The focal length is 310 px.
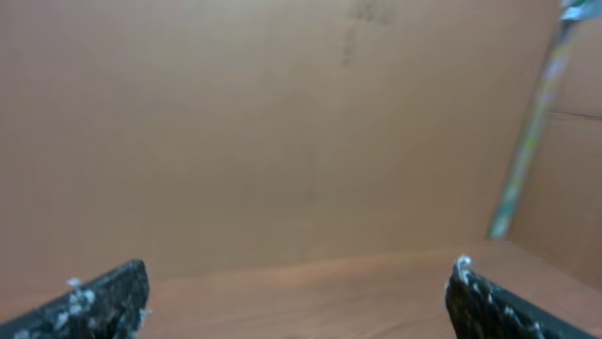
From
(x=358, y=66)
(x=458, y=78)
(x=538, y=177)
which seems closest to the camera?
(x=358, y=66)

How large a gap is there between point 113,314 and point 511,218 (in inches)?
49.03

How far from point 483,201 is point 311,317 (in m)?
0.717

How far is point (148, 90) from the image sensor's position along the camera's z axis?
1.915 ft

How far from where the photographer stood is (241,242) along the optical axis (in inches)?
29.41

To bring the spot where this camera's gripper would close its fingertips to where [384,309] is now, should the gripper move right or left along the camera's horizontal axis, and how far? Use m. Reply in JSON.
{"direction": "right", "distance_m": 0.178}

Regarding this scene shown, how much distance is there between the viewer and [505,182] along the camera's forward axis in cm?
100.5

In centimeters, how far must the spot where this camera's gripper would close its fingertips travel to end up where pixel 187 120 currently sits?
59.2

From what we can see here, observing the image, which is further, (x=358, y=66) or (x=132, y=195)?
(x=358, y=66)

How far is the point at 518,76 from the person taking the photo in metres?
0.882

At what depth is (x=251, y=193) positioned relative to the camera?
71.8 centimetres

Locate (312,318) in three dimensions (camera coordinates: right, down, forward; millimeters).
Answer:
(22, 298, 611)

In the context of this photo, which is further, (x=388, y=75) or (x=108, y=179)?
(x=388, y=75)

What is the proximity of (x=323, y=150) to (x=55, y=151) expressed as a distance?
54.3 centimetres

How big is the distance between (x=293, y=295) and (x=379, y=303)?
18.9 cm

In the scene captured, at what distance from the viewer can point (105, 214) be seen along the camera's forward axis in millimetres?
624

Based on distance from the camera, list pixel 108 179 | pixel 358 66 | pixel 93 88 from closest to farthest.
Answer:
pixel 93 88, pixel 108 179, pixel 358 66

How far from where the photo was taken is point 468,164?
922 millimetres

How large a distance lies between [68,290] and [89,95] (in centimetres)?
39.4

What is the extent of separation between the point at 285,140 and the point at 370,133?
0.223 meters

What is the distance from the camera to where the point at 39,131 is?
54.6cm

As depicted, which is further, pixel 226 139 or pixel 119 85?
pixel 226 139

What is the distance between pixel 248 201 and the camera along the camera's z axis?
0.722 m

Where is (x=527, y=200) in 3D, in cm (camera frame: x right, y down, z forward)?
(74.2, 9.9, 99.7)

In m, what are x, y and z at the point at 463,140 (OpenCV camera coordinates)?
(0.470, -0.085, 0.887)

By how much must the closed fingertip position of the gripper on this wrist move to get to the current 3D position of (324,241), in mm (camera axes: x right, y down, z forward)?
(63, 160, 735)

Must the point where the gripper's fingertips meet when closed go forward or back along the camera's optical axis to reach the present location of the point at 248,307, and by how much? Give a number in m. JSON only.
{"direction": "forward", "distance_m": 0.526}
